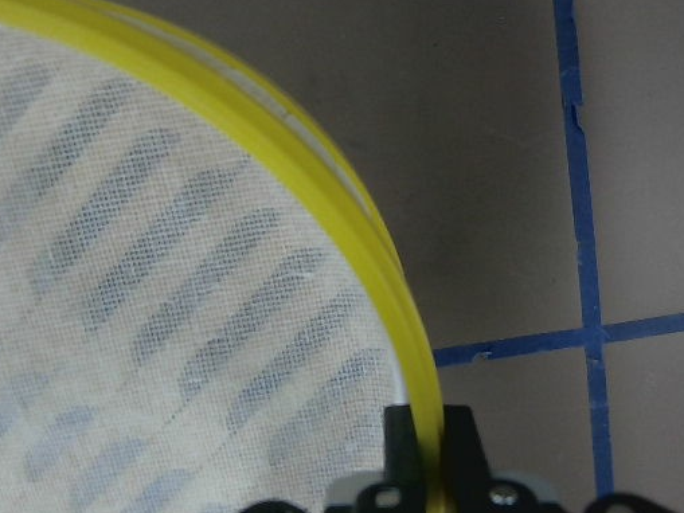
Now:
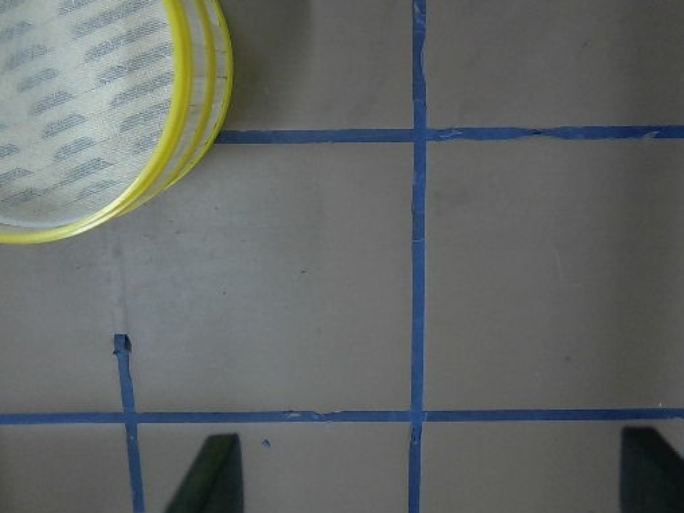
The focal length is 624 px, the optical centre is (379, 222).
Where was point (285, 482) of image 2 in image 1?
out of view
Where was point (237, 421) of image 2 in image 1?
out of view
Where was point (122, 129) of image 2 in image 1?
out of view
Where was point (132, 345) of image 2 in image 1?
out of view
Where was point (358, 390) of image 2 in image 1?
out of view
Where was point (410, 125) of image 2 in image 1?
hidden
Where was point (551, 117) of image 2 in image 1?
hidden
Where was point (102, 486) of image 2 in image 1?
out of view
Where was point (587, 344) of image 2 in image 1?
out of view
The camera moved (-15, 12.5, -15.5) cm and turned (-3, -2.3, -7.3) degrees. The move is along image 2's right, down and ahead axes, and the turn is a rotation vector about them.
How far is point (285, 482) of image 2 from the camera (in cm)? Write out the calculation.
Same point in image 1: out of view, so can't triangulate
Depth by eye ≈ 54.1 cm
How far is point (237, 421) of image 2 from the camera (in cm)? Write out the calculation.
Same point in image 1: out of view, so can't triangulate
Depth by eye ≈ 52.8 cm
